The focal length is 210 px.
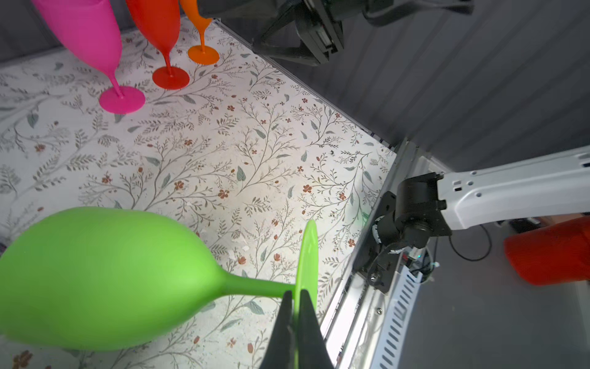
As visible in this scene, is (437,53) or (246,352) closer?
(246,352)

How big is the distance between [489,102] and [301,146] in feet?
1.36

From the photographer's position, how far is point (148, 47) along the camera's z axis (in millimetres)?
501

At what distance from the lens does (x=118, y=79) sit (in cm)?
43.5

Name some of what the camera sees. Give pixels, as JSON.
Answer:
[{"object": "lime-green plastic wine glass", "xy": [105, 274]}]

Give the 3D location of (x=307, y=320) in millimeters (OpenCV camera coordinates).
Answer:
(4, 46, 75)

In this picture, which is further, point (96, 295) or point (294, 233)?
point (294, 233)

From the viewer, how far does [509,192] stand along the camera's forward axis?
24.0 cm

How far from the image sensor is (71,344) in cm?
10.7

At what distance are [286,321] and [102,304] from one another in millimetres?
95

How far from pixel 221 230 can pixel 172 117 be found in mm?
252

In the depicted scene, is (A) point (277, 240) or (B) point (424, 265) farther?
(B) point (424, 265)

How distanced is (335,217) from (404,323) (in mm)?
199

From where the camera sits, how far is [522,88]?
15.98 inches

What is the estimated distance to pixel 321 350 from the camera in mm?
63

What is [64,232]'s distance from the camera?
0.356 ft

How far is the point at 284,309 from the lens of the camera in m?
0.08

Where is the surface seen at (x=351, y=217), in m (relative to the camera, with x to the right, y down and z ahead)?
(0.114, 0.062, 0.421)
